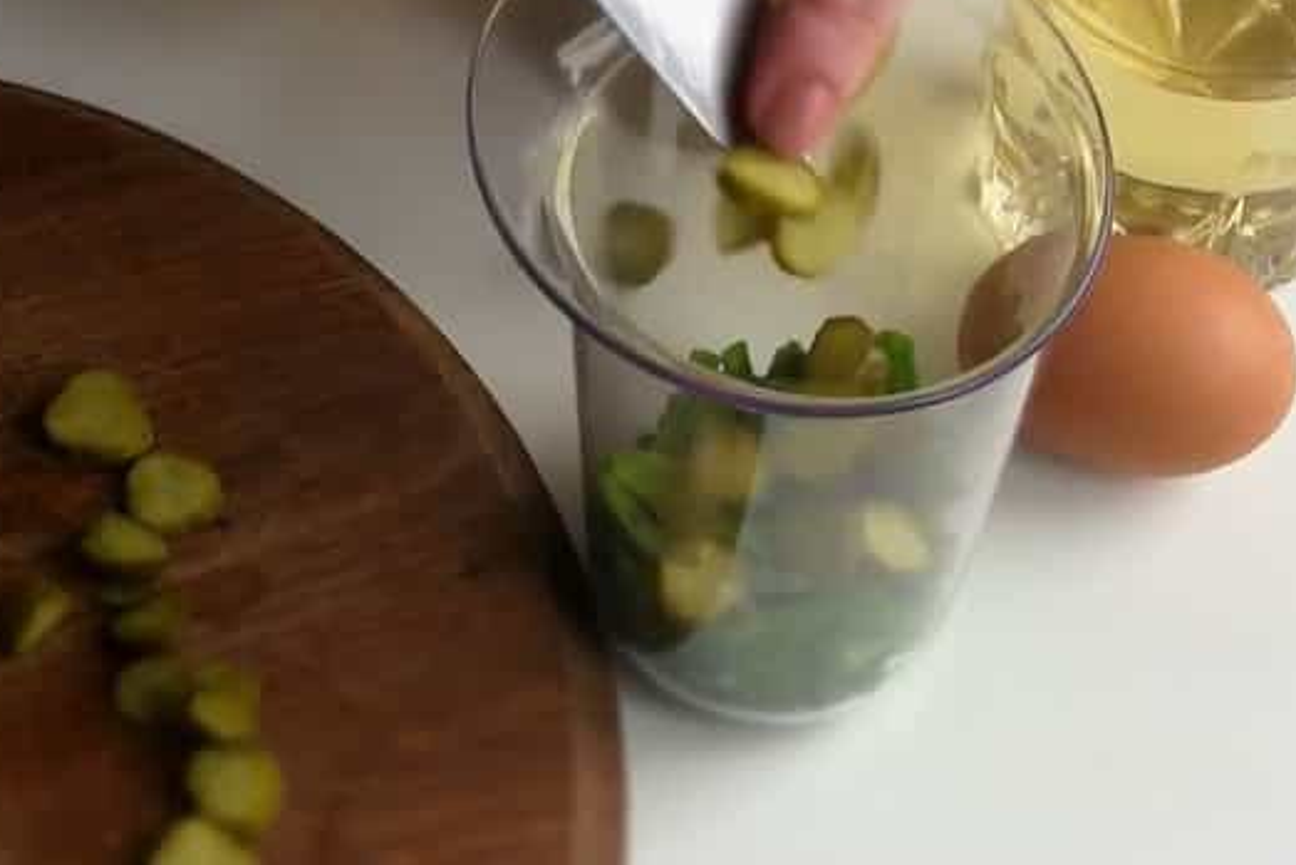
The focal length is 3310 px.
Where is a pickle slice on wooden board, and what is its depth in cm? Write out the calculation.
Pixel: (100, 417)
Endpoints: (50, 402), (154, 437)
Span in pixels = √((154 − 50)² + (437 − 402)²) = 110 px
True span ≈ 1.9 cm
Distance from the camera = focal length × true span ÷ span in pixels = 3310 × 1.9 ÷ 110 = 57.2 cm
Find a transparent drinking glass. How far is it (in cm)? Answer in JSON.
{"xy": [774, 368], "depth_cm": 54.2}
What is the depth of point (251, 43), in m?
0.658
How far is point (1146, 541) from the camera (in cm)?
59.2
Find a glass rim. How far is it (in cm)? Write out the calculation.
Pixel: (754, 392)
Endpoints: (486, 209), (1096, 278)
Span in pixels = √((1096 − 486)² + (278 − 209)²) = 614 px
True span ≈ 9.3 cm
Distance from the camera = focal length × true span ÷ span in pixels = 3310 × 9.3 ÷ 614 = 50.1 cm
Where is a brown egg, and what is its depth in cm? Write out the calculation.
Pixel: (1143, 358)
Endpoints: (965, 316), (1294, 392)
Span in pixels = √((1294 − 965)² + (392 − 316)²) = 338 px
True span ≈ 5.8 cm
Distance from the camera = focal length × true span ÷ span in pixels = 3310 × 5.8 ÷ 338 = 56.8 cm
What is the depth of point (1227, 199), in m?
0.602
